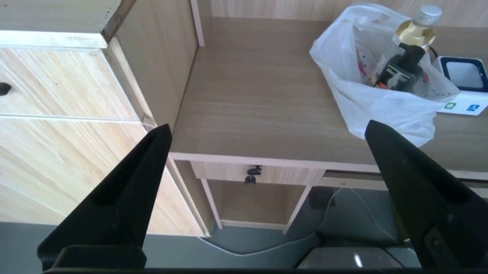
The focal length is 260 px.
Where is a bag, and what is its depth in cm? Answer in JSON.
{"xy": [354, 40], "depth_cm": 59.0}
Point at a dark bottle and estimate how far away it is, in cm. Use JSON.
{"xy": [400, 75], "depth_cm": 47.0}
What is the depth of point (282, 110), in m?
0.534
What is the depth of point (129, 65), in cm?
31.4
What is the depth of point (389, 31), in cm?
57.4
